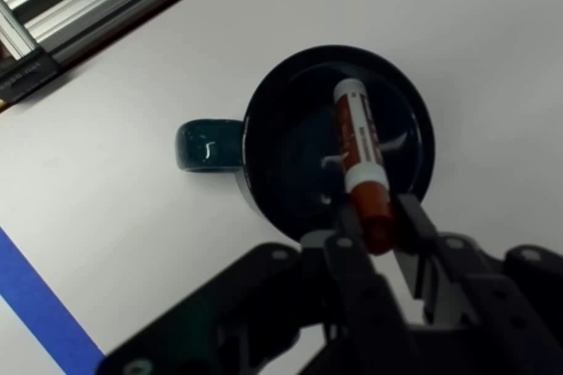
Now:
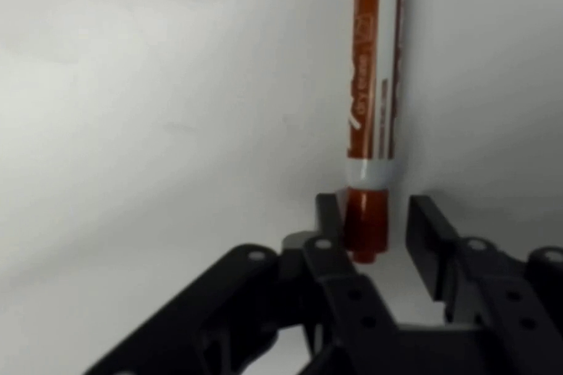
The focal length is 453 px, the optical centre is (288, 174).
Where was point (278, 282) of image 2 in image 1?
on the gripper
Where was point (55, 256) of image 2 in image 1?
out of view
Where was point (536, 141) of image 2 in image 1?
hidden
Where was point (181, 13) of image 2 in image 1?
hidden
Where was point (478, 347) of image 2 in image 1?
on the gripper
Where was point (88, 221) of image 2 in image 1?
out of view
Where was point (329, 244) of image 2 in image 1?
on the gripper
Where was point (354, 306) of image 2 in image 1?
on the gripper
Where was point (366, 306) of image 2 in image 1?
on the gripper
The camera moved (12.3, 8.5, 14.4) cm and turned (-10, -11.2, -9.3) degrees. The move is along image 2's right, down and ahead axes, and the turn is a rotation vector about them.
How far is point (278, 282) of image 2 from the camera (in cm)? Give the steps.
In image 1: it moves with the camera, so can't triangulate
Depth ≈ 11.8 cm
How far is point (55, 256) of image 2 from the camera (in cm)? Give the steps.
In image 1: out of view, so can't triangulate
Depth ≈ 18.3 cm
